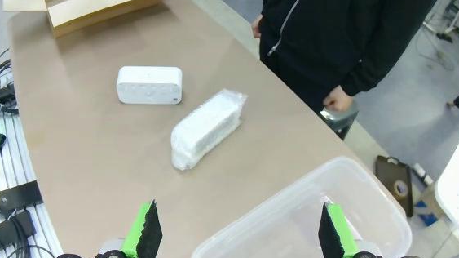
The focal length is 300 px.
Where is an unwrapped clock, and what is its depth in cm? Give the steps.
Position in the image: (148, 84)
Endpoints: (116, 85), (182, 85)
Span in pixels = 182 - 116 = 66 px
True span ≈ 13.7 cm
Depth = focal length · true span / span in pixels = 300 · 13.7 / 66 = 62.3 cm
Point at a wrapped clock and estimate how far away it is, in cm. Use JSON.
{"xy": [205, 129], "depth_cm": 51.2}
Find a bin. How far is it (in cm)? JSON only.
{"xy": [370, 200], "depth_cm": 46.2}
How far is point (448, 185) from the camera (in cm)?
60.4
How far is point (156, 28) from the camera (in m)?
0.799
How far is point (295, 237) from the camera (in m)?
0.488
